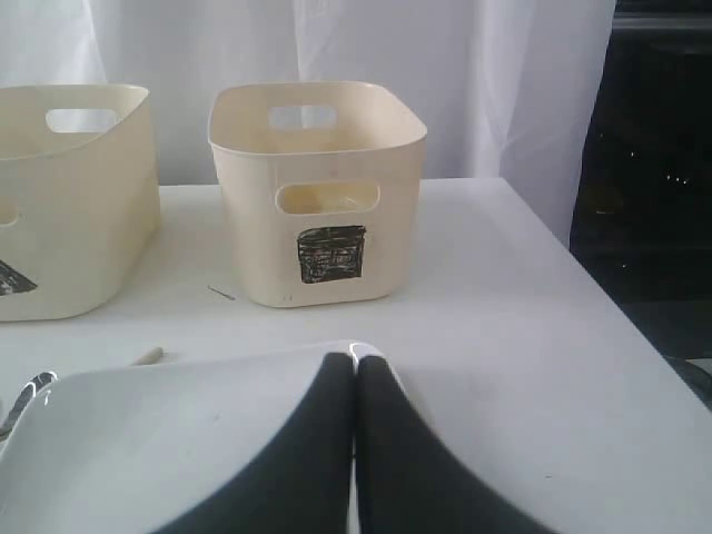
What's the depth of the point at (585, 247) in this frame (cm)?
133.1 cm.
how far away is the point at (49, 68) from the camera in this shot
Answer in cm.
69.0 cm.
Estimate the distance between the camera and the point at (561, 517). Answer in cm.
29.8 cm.
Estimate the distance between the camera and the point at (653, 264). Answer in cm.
137.8 cm.
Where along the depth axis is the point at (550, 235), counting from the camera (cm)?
60.0 cm.
